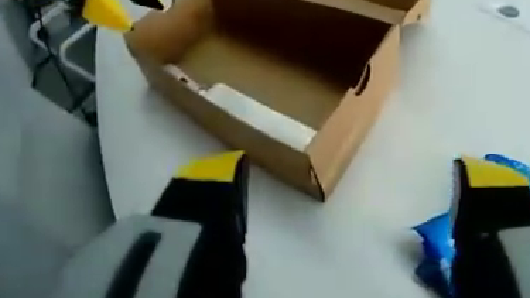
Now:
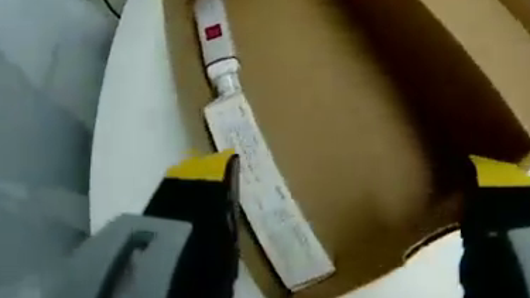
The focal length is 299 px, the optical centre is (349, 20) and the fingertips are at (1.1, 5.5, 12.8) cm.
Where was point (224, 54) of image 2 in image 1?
[199, 87]
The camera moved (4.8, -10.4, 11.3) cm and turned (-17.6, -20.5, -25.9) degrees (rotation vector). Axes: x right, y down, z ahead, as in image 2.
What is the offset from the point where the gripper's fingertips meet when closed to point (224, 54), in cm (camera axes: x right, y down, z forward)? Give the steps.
Same point in image 1: (199, 87)
Lens distortion: large, but it mostly cancels out here
Without the rotation = (199, 87) rotated by (17.6, 20.5, 25.9) degrees = (321, -48)
Parallax in y = -48 - 54 = -102 px
Pixels from centre = -48 - 20 = -68 px
Depth = (focal length * move down - pixels from centre * move ahead) / parallax = (299 * (-10.4) - (-68) * 11.3) / (-102) = (-3109.6 - (-768.4)) / (-102) = -2341.2 / (-102) = 23.0 cm
Right of the camera ≈ -10.3 cm
Down from the camera ≈ 2.8 cm
From the fingertips = (right, down, depth) - fingertips = (-10.3, 2.8, 23.0) - (1.1, 5.5, 12.8) = (-11.4, -2.7, 10.2) cm
Between the fingers? no
